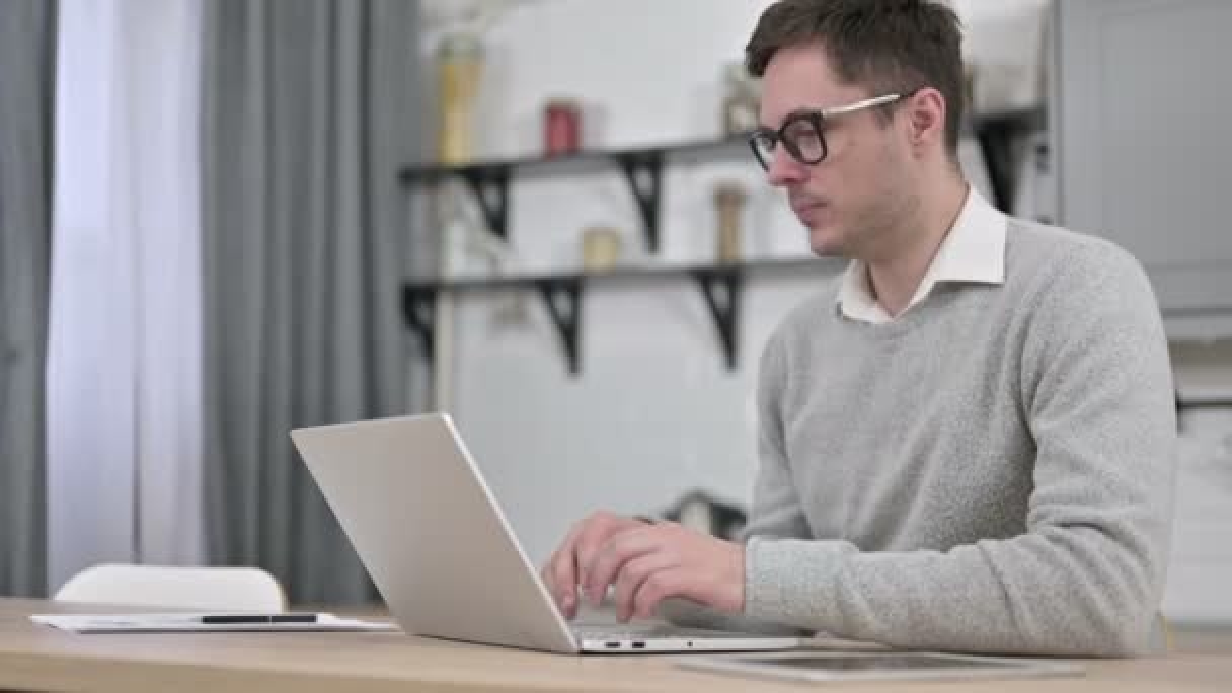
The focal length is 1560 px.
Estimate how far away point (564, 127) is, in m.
3.623
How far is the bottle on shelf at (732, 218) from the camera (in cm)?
341.6
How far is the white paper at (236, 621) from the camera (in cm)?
142.7
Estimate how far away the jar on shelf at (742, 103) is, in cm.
340.6
